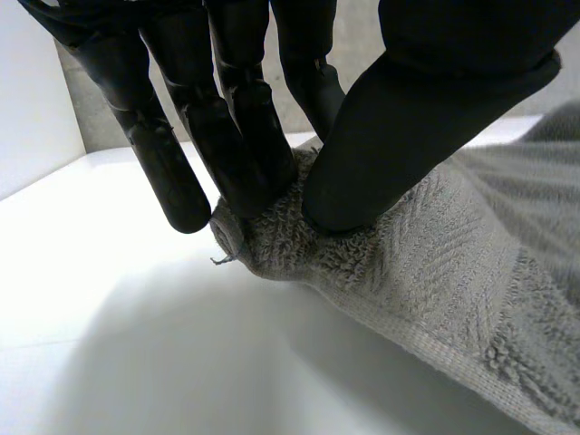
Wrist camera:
is point (71, 248) behind the table located at (118, 344) depth-wise
Format: JSON
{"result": true}
If I drew a straight line from point (246, 398) to point (186, 343), how long would it be, in inches? Format: JSON
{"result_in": 2.0}
